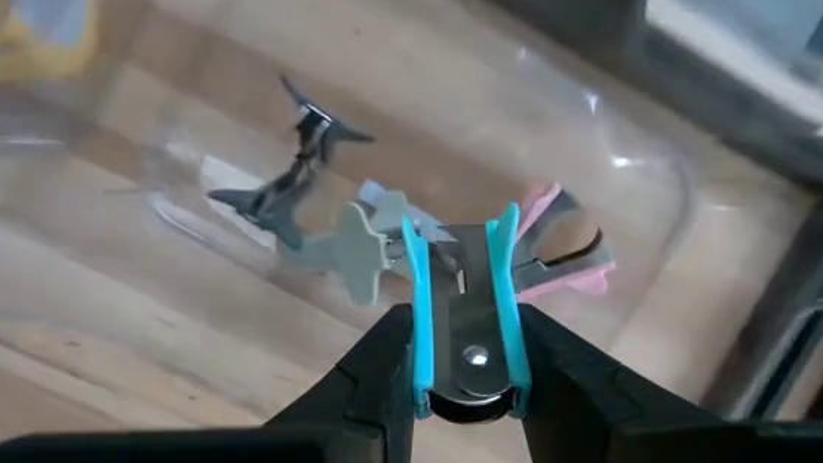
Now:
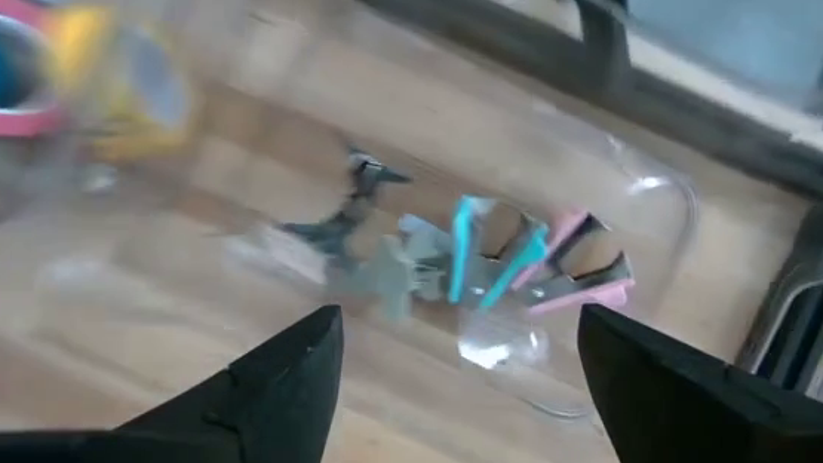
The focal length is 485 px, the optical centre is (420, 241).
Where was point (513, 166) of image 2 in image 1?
[497, 133]
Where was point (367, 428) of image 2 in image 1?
hidden
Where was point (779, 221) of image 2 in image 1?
[781, 220]
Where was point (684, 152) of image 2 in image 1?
[690, 131]
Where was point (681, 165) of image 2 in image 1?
[684, 147]
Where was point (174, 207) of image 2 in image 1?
[78, 152]
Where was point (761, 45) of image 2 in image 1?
[798, 12]
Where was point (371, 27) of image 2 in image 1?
out of view
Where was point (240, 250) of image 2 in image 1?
[163, 210]
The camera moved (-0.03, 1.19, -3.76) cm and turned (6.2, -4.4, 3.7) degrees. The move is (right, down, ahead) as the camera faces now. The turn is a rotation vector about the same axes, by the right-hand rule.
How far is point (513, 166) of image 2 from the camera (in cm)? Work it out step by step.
Match in image 1: (497, 133)
Lens distortion: small
Corrected for the turn = (497, 133) rotated by (-6.2, 4.4, -3.7) degrees = (528, 180)
Disparity in x = 528 - 513 = 15 px
Pixels from centre = 528 - 420 = 108 px
Depth = (focal length * move right - pixels from centre * move ahead) / disparity = (485 * (-0.03) - 108 * (-3.76)) / 15 = (-14.55 - (-406.08)) / 15 = 391.53 / 15 = 26.1 cm
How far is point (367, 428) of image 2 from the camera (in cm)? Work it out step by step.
Match in image 1: hidden, so can't triangulate
Estimated depth: about 25.5 cm
